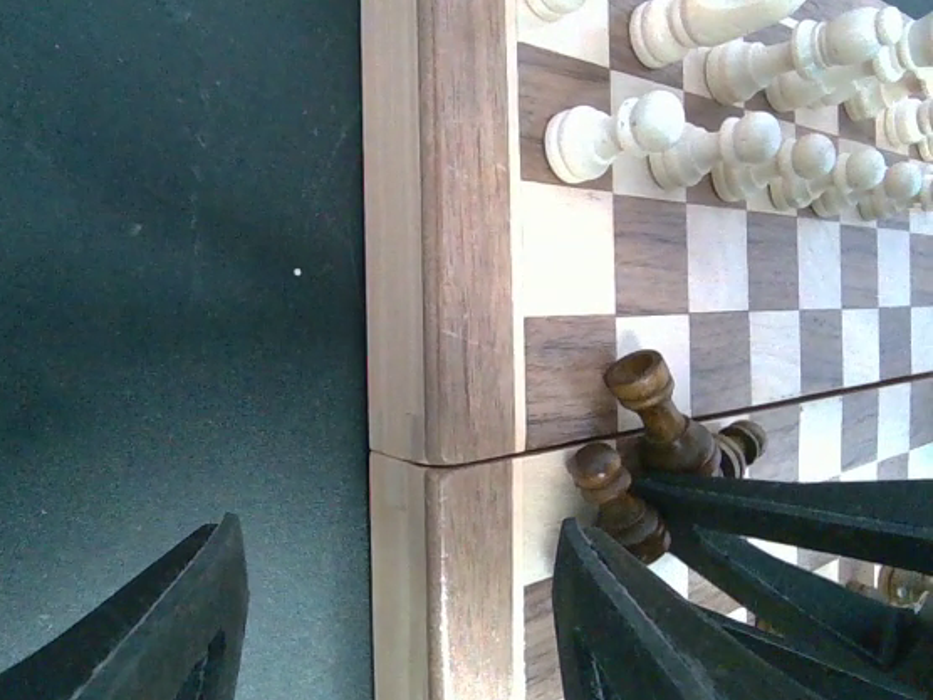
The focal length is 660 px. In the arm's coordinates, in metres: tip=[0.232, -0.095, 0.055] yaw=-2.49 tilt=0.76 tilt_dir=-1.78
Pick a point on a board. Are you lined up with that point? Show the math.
Board: pixel (514, 279)
Where the gripper would land if lowered vertically: (266, 497)
Offset right in the image ~ 0.045 m
Offset up in the image ~ 0.045 m
Image right, in the arm's axes = (cos(yaw), sin(yaw)) = (cos(-2.49), sin(-2.49)) = (-0.795, -0.606)
Image up, in the arm's axes = (-sin(yaw), cos(yaw)) = (0.606, -0.795)
Move = offset right * image right + offset up * image up = 0.045 * (-0.795, -0.606) + 0.045 * (0.606, -0.795) = (-0.009, -0.063) m
New position = tip + move = (0.232, -0.095) + (-0.009, -0.063) = (0.223, -0.158) m
Length of the move = sqrt((-0.009)**2 + (-0.063)**2) = 0.064 m
Lined up (within 0.02 m)? 0.064 >= 0.02, so no
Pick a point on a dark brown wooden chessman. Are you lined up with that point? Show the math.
Dark brown wooden chessman: pixel (628, 521)
Where the gripper would land if lowered vertically: (266, 497)
Offset right in the image ~ 0.070 m
Offset up in the image ~ -0.007 m
Image right, in the arm's axes = (cos(yaw), sin(yaw)) = (cos(-2.49), sin(-2.49)) = (-0.795, -0.606)
Image up, in the arm's axes = (-sin(yaw), cos(yaw)) = (0.606, -0.795)
Move = offset right * image right + offset up * image up = 0.070 * (-0.795, -0.606) + (-0.007) * (0.606, -0.795) = (-0.060, -0.037) m
New position = tip + move = (0.232, -0.095) + (-0.060, -0.037) = (0.172, -0.132) m
Length of the move = sqrt((-0.060)**2 + (-0.037)**2) = 0.070 m
Lined up (within 0.02 m)? 0.070 >= 0.02, so no
